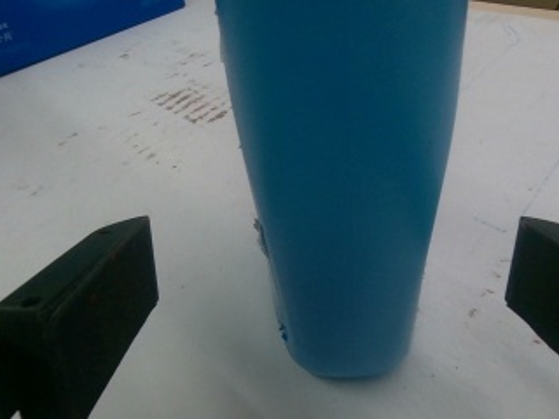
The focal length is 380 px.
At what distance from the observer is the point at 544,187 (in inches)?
8.54

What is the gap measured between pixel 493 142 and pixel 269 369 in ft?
0.672

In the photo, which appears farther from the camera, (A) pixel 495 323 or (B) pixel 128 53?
(B) pixel 128 53

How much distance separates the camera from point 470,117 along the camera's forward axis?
0.270m

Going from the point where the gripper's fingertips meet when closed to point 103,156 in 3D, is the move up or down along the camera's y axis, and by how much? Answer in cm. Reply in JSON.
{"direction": "up", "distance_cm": 4.9}

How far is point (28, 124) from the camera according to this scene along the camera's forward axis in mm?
362

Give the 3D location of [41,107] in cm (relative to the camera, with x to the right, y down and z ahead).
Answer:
(-23.5, -10.1, 38.3)

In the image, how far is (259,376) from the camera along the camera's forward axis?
169 millimetres

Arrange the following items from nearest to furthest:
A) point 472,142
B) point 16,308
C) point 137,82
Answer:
point 16,308 → point 472,142 → point 137,82

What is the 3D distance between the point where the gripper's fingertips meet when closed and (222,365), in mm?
99

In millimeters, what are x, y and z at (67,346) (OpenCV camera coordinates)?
(-35, 22, 63)

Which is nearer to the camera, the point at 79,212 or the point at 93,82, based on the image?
the point at 79,212

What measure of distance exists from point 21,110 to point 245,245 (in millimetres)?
306

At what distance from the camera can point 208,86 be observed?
1.188 ft

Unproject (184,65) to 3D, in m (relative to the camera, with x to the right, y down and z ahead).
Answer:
(-0.099, -0.150, 0.399)

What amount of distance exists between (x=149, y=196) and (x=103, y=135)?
0.337 ft

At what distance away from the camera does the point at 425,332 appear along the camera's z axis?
0.169 meters

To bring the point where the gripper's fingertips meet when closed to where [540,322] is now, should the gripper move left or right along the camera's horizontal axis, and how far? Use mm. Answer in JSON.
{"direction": "right", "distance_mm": 45}

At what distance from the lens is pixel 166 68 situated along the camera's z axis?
39.8cm

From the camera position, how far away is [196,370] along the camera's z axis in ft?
0.577

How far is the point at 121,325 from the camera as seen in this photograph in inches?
3.17

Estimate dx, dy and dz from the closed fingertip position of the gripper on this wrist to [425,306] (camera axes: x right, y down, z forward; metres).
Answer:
(0.056, 0.040, 0.066)

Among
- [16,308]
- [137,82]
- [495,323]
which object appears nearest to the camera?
[16,308]

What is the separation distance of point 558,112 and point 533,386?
206 mm

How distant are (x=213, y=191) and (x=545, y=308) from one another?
8.35 inches

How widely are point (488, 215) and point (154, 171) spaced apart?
22.7 cm

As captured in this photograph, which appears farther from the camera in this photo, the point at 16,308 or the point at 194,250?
the point at 194,250
